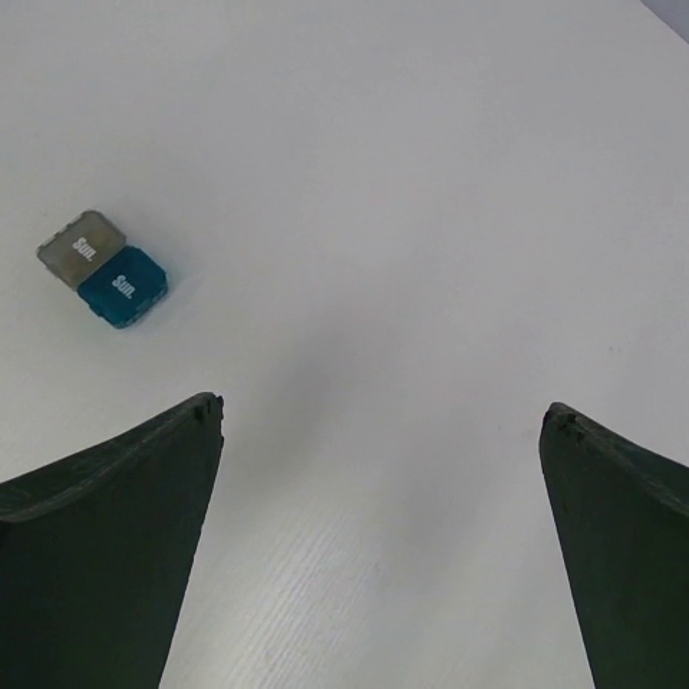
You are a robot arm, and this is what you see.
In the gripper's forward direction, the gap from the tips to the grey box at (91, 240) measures 148 millimetres.
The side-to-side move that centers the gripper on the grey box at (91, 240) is 155 millimetres left.
